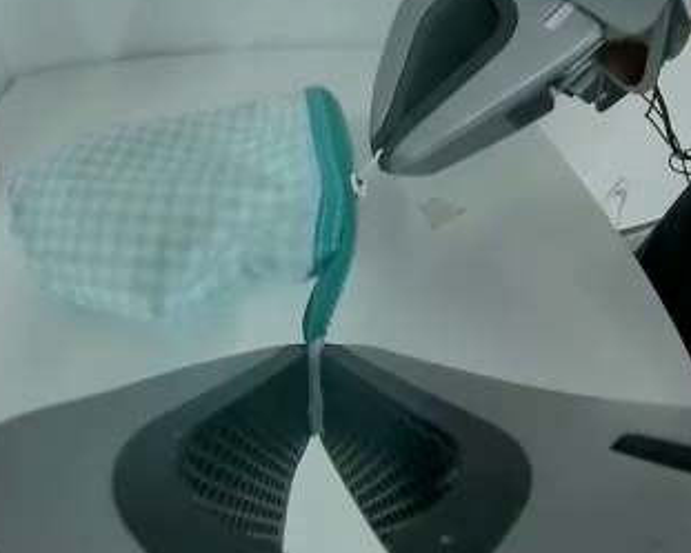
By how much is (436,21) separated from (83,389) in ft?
0.883

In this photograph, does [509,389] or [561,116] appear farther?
[561,116]

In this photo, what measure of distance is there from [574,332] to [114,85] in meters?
0.473

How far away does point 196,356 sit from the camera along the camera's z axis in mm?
179

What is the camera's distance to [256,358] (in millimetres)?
110

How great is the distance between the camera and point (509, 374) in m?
0.192

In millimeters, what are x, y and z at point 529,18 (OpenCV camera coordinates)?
(74, -93, 94)

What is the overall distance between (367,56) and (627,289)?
0.347 meters

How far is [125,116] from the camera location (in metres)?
0.255

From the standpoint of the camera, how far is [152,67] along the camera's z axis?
11.52 inches

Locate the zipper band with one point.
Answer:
[329, 209]

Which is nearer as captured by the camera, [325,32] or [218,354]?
[218,354]

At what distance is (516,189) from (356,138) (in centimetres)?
14.0

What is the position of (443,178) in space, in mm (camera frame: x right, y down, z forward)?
(78, -74, 252)

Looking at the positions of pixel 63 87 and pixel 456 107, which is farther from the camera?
pixel 63 87

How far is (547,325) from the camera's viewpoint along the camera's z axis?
20.6 cm

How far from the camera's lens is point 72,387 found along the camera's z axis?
16.1cm

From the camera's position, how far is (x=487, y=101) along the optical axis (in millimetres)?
112
